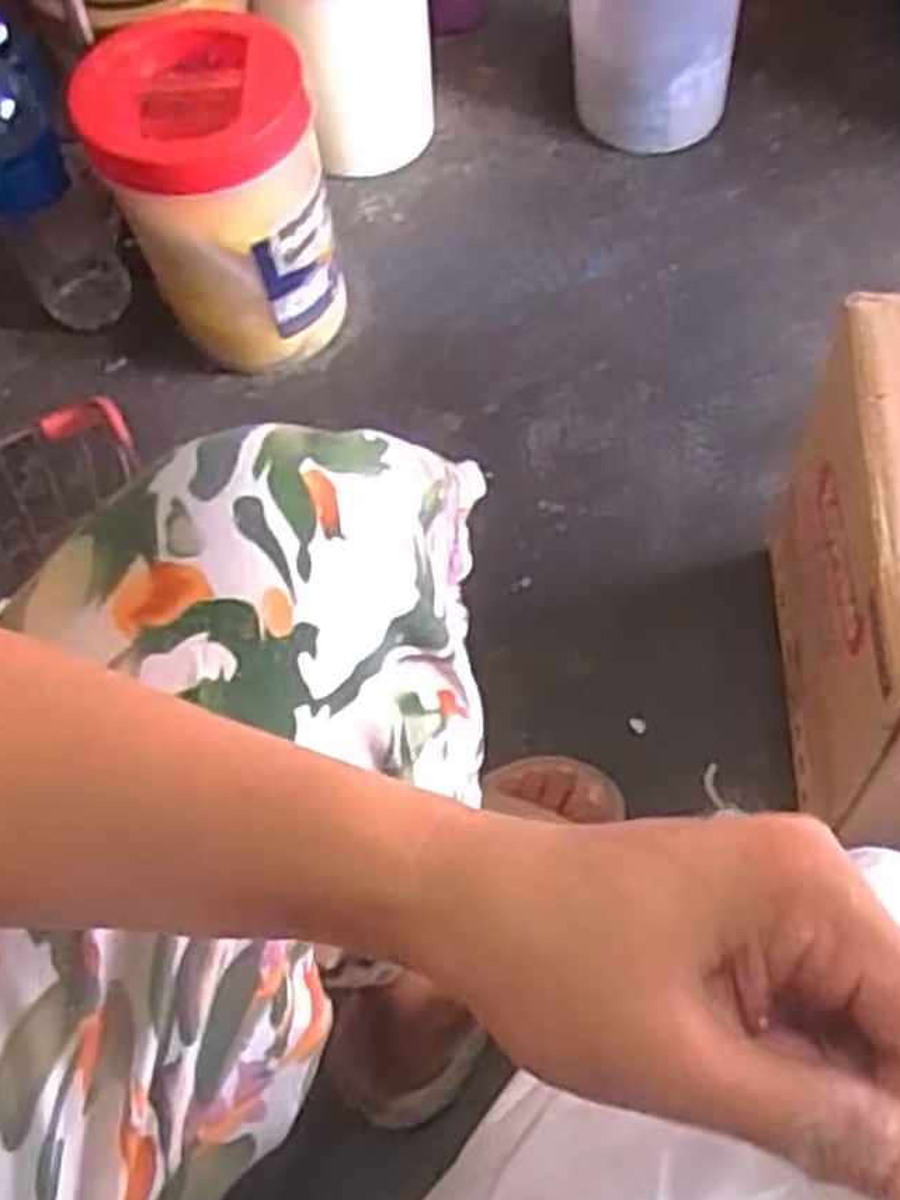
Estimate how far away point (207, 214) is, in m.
0.815
